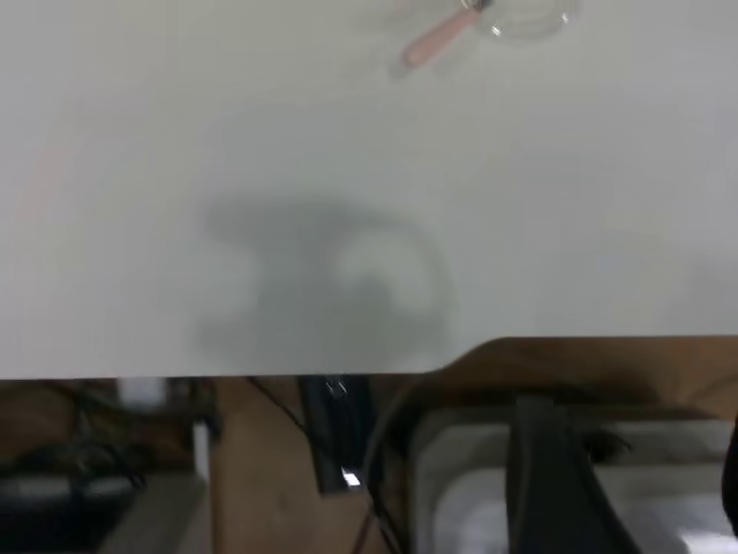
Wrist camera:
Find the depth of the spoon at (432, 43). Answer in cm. Roughly 47.0 cm.
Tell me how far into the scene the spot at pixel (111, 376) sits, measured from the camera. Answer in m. The depth is 0.487 m.
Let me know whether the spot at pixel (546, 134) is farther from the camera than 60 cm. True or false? False.
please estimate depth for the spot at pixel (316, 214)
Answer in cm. Somewhere near 47.9 cm.
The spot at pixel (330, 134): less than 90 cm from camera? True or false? True.
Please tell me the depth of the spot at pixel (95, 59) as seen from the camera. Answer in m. It's 0.461 m away.
